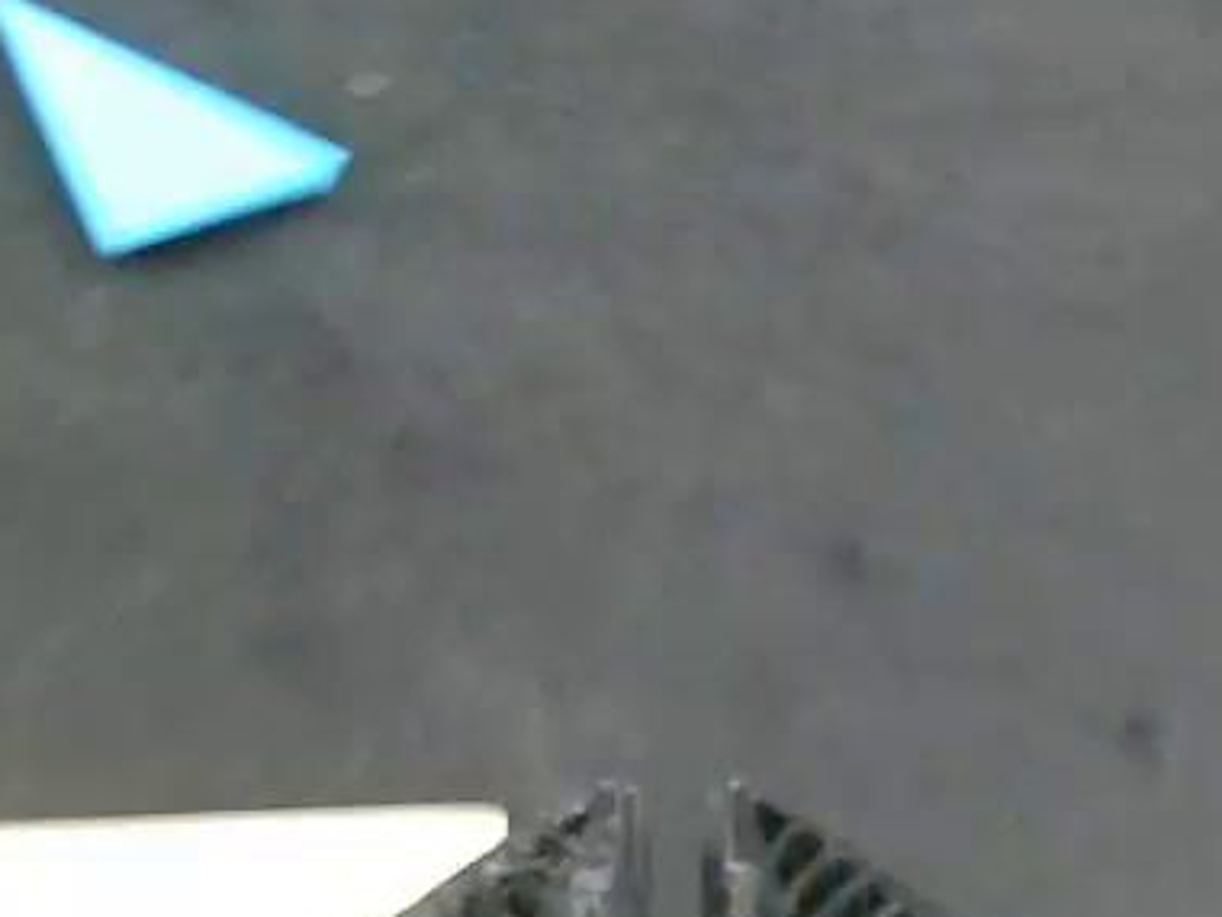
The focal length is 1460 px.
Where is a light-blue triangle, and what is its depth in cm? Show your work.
Pixel: (162, 159)
Endpoints: (90, 242), (173, 67)
Apparent size = √((173 − 90)² + (242 − 67)²) = 194 px
Actual size ≈ 2.9 cm
Distance from the camera = focal length × actual size ÷ apparent size = 1460 × 2.9 ÷ 194 = 21.8 cm
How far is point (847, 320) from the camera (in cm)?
26.9
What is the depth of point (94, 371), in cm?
22.0
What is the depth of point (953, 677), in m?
0.289
